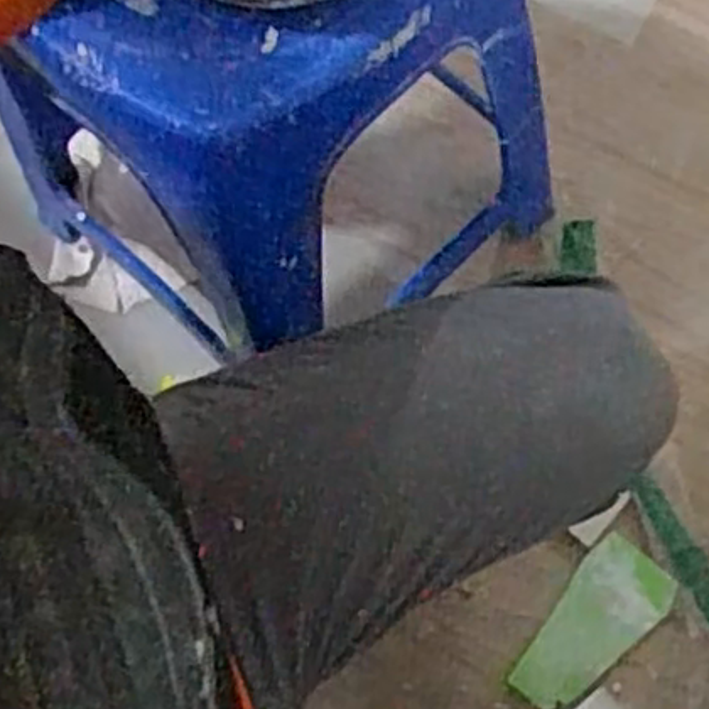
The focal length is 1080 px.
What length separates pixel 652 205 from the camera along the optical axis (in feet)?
3.292

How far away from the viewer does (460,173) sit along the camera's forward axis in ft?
3.390

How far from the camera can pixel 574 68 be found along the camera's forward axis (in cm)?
104.8

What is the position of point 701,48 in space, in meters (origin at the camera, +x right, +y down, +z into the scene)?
(0.348, -0.307, 1.032)

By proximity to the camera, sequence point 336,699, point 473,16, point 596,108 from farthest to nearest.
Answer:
point 596,108 > point 336,699 > point 473,16

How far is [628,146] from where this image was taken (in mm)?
1023

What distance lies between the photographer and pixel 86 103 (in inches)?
21.72

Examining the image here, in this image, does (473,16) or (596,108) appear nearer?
(473,16)

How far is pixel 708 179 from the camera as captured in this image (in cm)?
100.5

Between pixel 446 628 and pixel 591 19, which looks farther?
pixel 591 19

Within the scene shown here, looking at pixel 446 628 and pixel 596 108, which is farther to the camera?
pixel 596 108

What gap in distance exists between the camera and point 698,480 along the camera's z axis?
0.933 meters

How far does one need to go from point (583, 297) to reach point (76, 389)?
35.5cm

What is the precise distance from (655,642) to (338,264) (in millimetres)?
425

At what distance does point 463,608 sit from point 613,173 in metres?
0.432

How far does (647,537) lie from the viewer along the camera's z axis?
2.965 ft

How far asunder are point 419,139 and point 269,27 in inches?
20.01

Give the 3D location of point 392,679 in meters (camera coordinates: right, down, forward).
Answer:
(0.034, 0.261, 0.893)

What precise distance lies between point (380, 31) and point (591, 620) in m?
0.555

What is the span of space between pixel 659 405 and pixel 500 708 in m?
0.347

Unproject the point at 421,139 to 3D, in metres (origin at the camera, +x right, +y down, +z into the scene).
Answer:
(0.066, -0.208, 1.025)

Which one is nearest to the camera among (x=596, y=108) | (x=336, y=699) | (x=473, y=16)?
(x=473, y=16)

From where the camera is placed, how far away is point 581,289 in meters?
0.664
